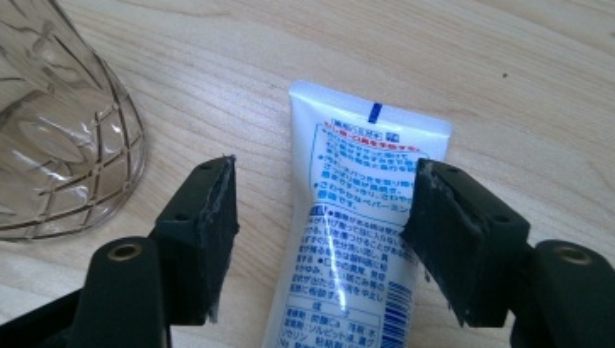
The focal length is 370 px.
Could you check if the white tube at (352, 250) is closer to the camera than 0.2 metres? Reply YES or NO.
YES
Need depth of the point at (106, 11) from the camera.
0.163 metres or so.
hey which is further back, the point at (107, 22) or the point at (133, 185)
The farther one is the point at (107, 22).
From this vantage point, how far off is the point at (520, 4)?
I'd say 0.165 metres.
